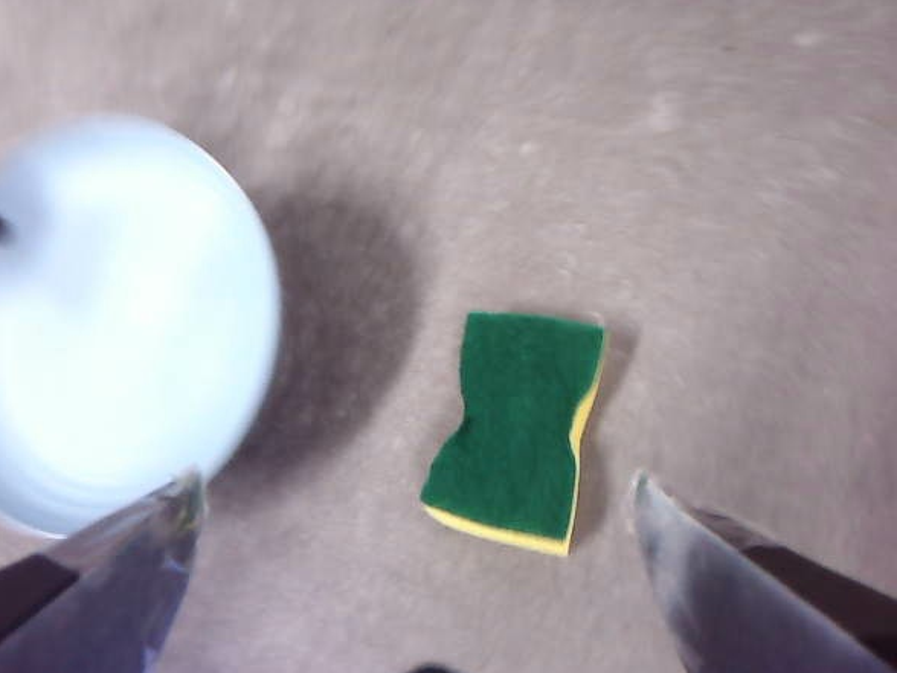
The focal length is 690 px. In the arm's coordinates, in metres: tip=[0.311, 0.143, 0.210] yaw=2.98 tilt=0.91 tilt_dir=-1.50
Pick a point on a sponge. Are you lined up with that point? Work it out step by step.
Sponge: pixel (516, 428)
Where the gripper would land if lowered vertically: (539, 630)
Error right in the image: about -0.001 m
Error up in the image: about 0.078 m
Image right, in the arm's axes = (cos(yaw), sin(yaw)) = (cos(2.98), sin(2.98)) = (-0.987, 0.161)
Image up, in the arm's axes = (-sin(yaw), cos(yaw)) = (-0.161, -0.987)
Move = error right * image right + error up * image up = -0.001 * (-0.987, 0.161) + 0.078 * (-0.161, -0.987) = (-0.012, -0.077) m
Goal = tip + move = (0.311, 0.143) + (-0.012, -0.077) = (0.299, 0.066) m
Distance to move = sqrt((-0.012)^2 + (-0.077)^2) = 0.078 m
Lined up (within 0.02 m)? 0.078 >= 0.02, so no
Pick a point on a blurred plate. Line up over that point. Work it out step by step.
Blurred plate: pixel (96, 324)
Where the gripper would land if lowered vertically: (539, 630)
Error right in the image: about -0.215 m
Error up in the image: about 0.147 m
Image right, in the arm's axes = (cos(yaw), sin(yaw)) = (cos(2.98), sin(2.98)) = (-0.987, 0.161)
Image up, in the arm's axes = (-sin(yaw), cos(yaw)) = (-0.161, -0.987)
Move = error right * image right + error up * image up = -0.215 * (-0.987, 0.161) + 0.147 * (-0.161, -0.987) = (0.189, -0.180) m
Goal = tip + move = (0.311, 0.143) + (0.189, -0.180) = (0.500, -0.037) m
Distance to move = sqrt(0.189^2 + (-0.180)^2) = 0.261 m
Lined up already (within 0.02 m)? 0.261 >= 0.02, so no
